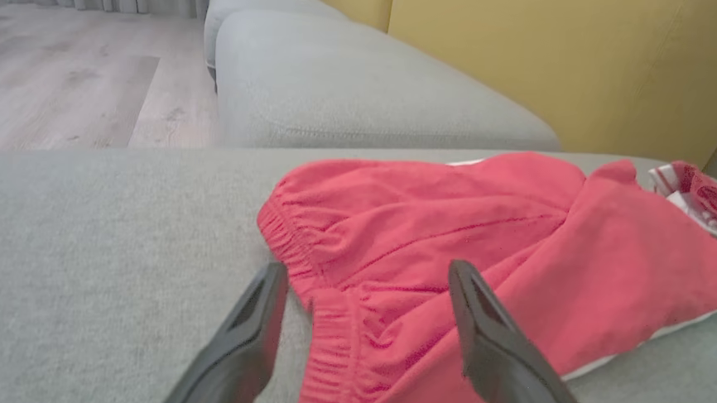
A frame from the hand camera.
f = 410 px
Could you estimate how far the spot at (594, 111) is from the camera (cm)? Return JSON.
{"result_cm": 73.0}
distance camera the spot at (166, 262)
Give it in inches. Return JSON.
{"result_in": 8.1}
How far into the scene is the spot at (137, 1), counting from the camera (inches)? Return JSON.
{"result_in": 123.6}
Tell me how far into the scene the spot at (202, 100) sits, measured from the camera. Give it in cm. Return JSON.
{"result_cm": 161.7}
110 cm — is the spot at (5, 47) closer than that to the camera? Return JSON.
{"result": false}
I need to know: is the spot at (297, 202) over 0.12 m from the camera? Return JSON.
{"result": true}
